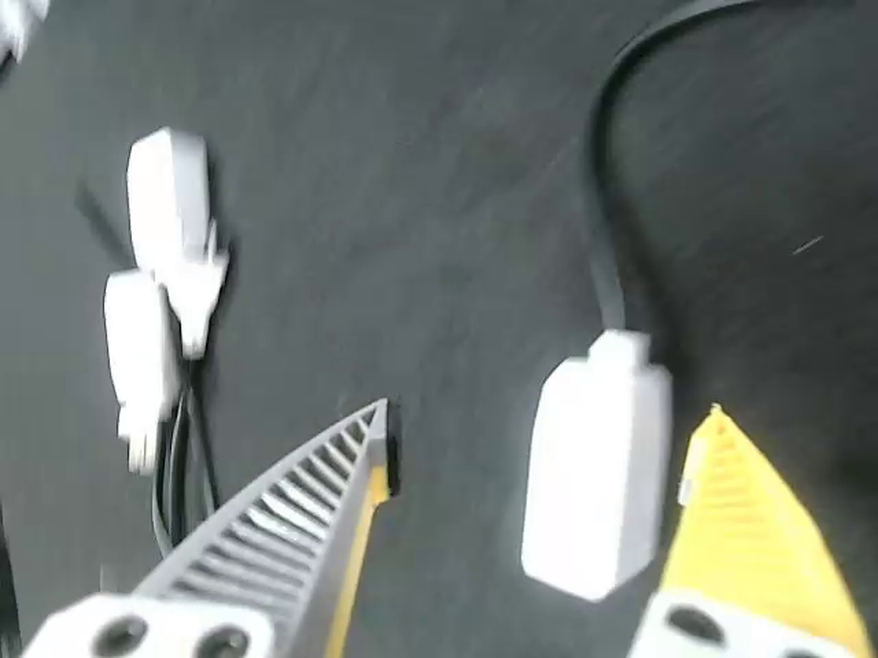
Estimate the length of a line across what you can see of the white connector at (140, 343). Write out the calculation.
Physical span ≈ 8.1 cm
Edges: (131, 270), (155, 455)
Apparent span = √((155 - 131)² + (455 - 270)²) = 187 px
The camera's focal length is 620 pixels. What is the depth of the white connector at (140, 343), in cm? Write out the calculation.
Depth = focal length × physical span / apparent span = 620 × 8.1 / 187 = 26.9 cm
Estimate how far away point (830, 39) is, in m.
0.136
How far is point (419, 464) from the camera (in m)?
0.201
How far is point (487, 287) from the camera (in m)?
0.188
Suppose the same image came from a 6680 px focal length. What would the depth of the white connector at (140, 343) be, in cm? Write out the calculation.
Depth = focal length × physical span / apparent span = 6680 × 8.1 / 187 = 289.3 cm
